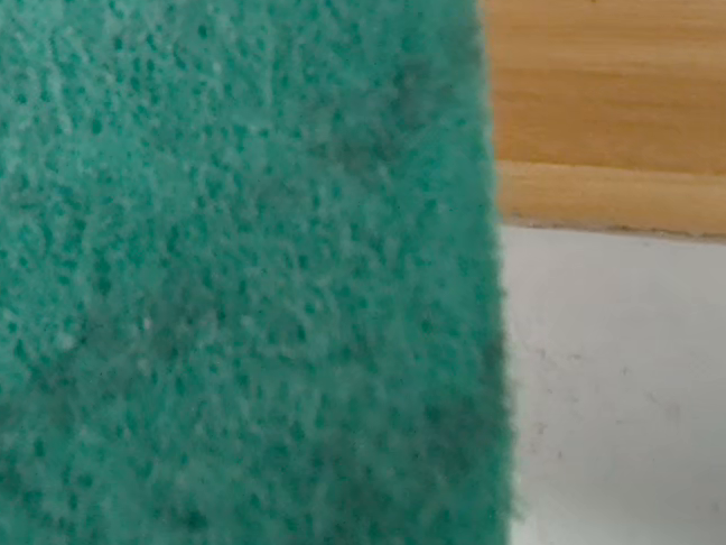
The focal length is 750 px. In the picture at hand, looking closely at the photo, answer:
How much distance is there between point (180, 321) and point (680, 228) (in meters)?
0.268

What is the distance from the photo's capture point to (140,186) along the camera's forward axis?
70 mm

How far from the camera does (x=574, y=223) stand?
1.021ft

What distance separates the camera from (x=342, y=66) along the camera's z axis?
74mm

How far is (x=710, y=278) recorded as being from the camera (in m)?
0.316

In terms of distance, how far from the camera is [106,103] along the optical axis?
6.9cm

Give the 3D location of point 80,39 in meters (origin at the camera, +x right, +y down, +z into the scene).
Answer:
(-0.028, -0.021, 0.068)

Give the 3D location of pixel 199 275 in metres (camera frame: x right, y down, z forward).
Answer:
(-0.016, 0.000, 0.072)

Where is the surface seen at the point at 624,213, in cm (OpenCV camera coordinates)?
(9.1, -2.3, 30.8)

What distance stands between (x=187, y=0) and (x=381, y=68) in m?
0.020

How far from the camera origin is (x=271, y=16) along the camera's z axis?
0.073 metres

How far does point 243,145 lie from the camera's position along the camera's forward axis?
0.238 feet

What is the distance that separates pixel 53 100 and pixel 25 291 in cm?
1.8

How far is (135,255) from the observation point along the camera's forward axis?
70mm

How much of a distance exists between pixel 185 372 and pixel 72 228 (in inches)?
0.67

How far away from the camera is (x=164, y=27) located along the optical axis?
0.229 ft
